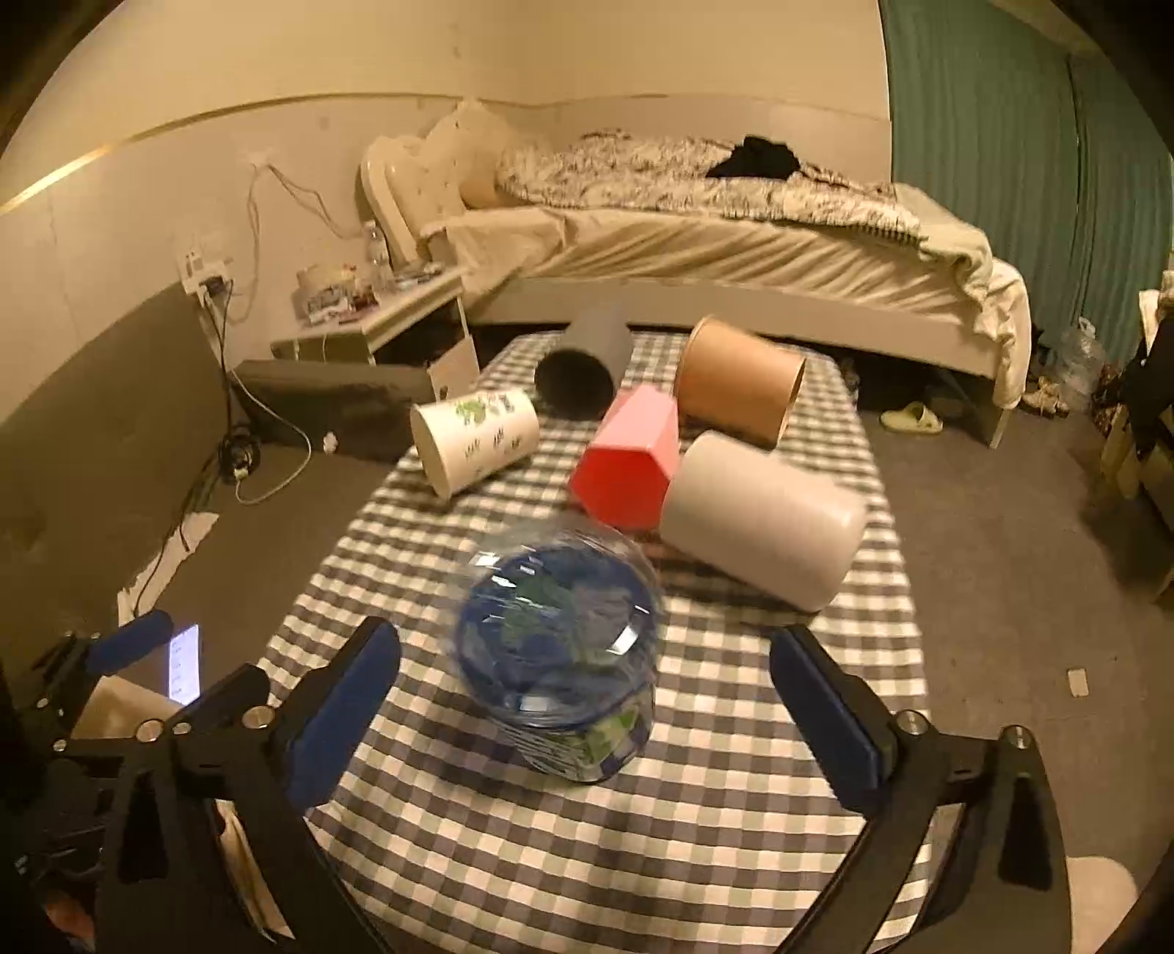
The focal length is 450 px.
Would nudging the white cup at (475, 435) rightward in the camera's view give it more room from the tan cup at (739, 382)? No.
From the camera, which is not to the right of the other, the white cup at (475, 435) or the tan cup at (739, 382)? The white cup.
